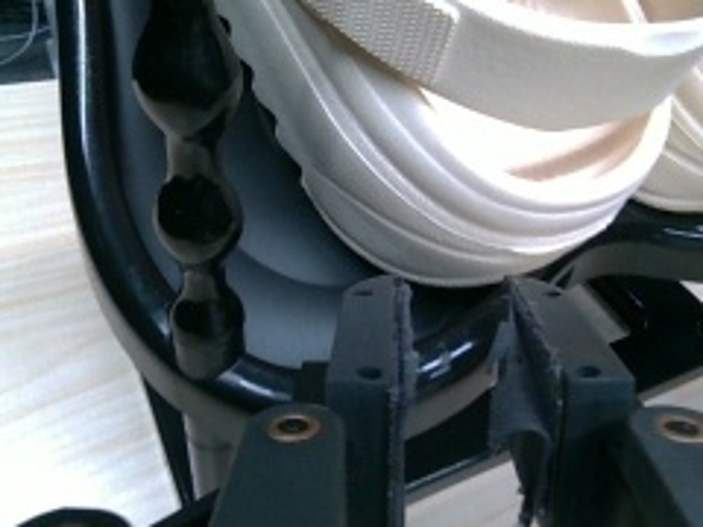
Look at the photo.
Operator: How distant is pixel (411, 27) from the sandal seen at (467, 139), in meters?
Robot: About 0.028 metres apart.
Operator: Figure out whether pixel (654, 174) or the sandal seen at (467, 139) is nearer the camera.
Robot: The sandal seen at (467, 139) is the nearer one.
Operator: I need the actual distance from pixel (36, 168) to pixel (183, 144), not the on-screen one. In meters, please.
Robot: Close to 0.298 metres.
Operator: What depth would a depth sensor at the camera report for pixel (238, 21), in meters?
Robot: About 0.150 metres from the camera.
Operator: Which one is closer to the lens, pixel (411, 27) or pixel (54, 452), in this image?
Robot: Closer: pixel (411, 27)
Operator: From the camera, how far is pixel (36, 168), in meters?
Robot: Maybe 0.366 metres.
